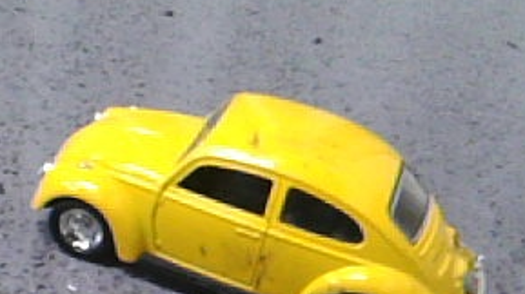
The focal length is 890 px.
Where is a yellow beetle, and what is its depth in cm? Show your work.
Pixel: (275, 198)
Opposite edges: (72, 137), (483, 286)
Apparent span = √((483 − 72)² + (286 − 137)²) = 437 px
Real span ≈ 10.5 cm
Depth = focal length × real span ÷ apparent span = 890 × 10.5 ÷ 437 = 21.4 cm
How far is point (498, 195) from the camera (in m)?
0.275
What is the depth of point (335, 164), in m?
0.195
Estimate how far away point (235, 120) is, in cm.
20.6
